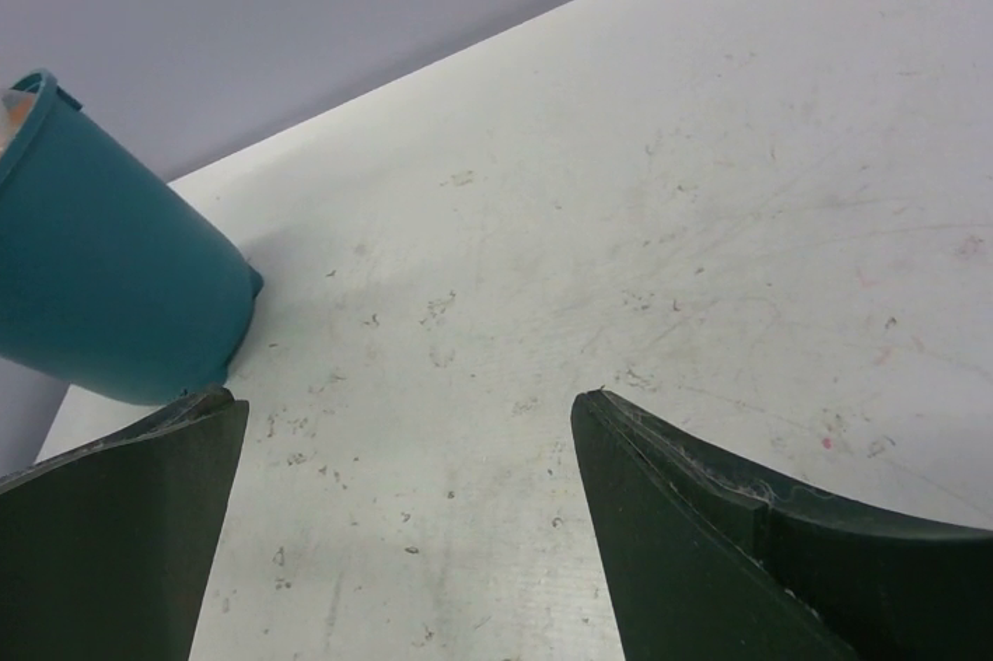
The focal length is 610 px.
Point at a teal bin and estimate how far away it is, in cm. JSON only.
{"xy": [105, 286], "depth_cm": 50.3}
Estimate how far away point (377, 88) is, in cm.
76.1
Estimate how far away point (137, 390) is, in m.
0.59
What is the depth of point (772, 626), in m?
0.07
